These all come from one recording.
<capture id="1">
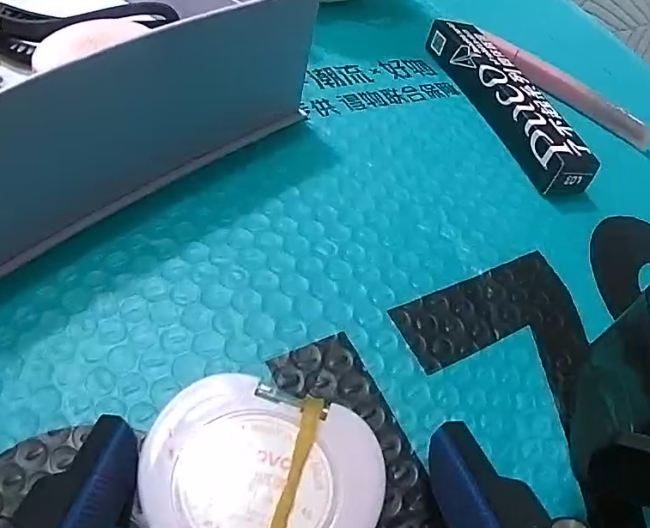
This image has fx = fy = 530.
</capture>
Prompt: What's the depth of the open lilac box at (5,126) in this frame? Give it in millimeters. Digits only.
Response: 107

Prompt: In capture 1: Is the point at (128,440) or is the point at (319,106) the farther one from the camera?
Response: point at (319,106)

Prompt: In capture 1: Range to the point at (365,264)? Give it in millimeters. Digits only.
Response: 163

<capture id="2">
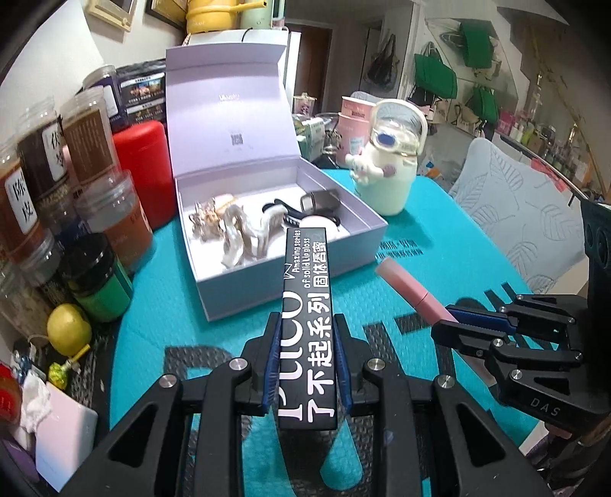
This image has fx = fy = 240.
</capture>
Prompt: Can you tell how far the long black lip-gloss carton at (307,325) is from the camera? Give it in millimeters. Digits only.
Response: 106

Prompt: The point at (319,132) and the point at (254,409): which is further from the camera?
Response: point at (319,132)

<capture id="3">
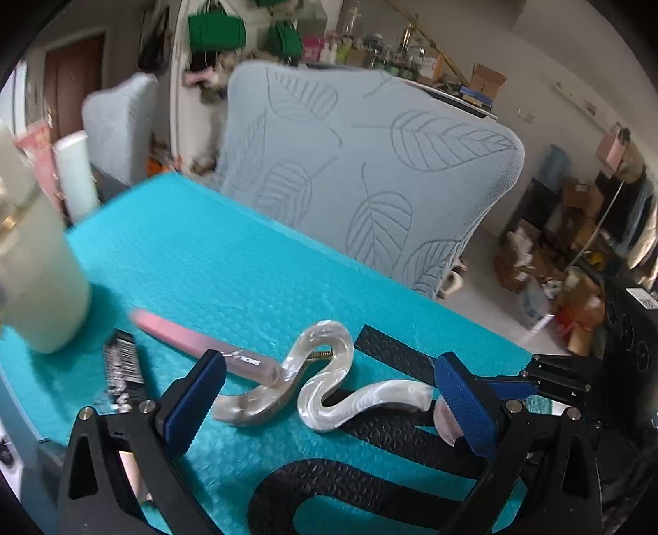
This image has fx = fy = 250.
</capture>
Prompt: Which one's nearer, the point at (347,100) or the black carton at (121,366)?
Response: black carton at (121,366)

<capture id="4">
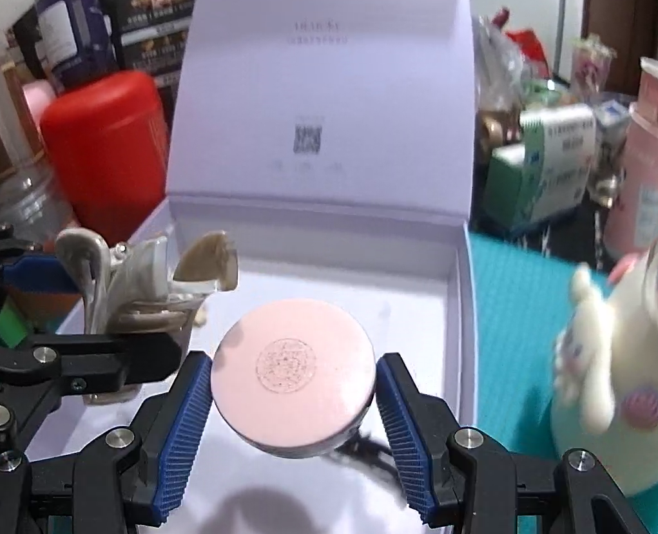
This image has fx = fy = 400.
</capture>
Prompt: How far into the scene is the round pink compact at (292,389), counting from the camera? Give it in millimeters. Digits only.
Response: 107

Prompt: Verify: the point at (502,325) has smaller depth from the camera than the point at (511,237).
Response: yes

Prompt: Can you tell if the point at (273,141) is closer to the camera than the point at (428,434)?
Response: no

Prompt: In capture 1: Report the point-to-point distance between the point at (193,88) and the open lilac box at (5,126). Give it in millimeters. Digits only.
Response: 60

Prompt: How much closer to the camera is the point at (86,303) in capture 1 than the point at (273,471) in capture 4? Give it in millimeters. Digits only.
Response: 51

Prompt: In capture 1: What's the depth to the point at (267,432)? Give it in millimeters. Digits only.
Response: 107

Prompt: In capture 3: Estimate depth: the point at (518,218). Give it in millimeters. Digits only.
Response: 1838

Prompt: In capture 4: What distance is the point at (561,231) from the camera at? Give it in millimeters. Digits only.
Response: 334

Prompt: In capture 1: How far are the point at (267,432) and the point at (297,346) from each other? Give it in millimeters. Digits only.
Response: 37

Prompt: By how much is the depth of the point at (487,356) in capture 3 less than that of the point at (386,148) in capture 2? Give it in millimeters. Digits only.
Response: 105

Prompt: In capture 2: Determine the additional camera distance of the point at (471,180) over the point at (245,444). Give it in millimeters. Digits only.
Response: 359

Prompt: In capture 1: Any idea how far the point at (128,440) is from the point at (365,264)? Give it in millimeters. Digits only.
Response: 89

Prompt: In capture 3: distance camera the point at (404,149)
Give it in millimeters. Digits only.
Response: 266

